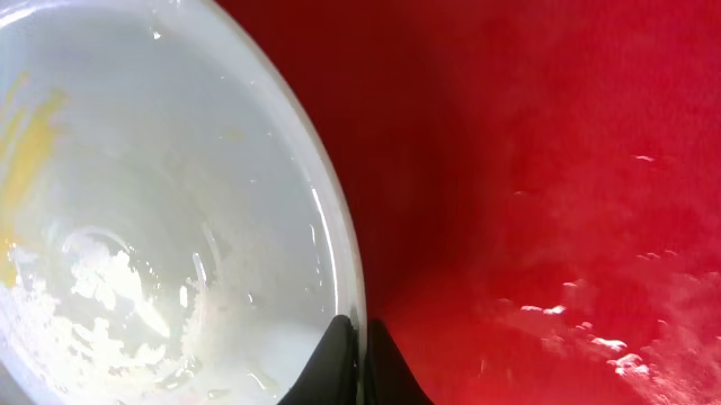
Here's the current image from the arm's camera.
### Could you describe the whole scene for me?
A shiny, pale round dish with a smooth rim fills the left side of the view, with a yellowish smear near its left edge and bright reflections on it. To the right is a glossy red surface with scattered glints of light. The dark tips of a gripper reach in from the bottom, right by the rim of the dish.

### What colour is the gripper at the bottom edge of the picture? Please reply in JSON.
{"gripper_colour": "black"}

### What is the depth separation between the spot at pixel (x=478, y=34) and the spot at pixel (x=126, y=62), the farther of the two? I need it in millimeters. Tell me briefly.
Close to 22 mm.

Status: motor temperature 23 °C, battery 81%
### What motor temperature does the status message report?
23 °C

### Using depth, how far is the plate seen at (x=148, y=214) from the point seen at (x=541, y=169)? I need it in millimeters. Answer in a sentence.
It's about 115 mm.

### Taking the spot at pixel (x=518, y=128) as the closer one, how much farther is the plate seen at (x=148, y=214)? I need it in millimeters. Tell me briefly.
Estimated 29 mm.

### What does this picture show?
It shows a close-up of dark gripper tips at the rim of a glossy, pale round dish beside a shiny red surface.

